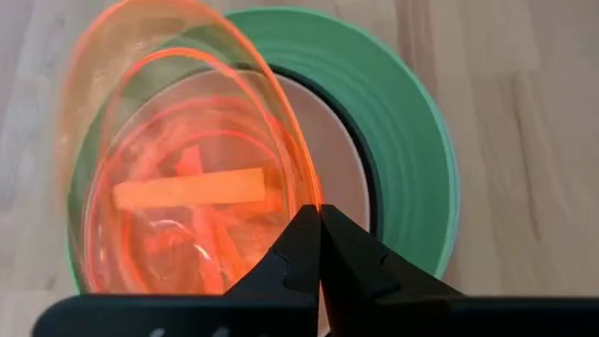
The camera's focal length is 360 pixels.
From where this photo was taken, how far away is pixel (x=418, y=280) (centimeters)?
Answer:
Depth: 6.3 centimeters.
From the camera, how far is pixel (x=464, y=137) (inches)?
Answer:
Close to 9.9 inches.
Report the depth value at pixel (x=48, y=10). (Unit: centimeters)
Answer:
37.1 centimeters, roughly.
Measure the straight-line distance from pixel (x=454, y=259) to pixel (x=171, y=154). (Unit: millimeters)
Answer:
It's about 194 millimeters.
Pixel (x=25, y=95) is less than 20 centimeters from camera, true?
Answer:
No.
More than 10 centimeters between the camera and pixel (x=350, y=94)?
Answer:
Yes.
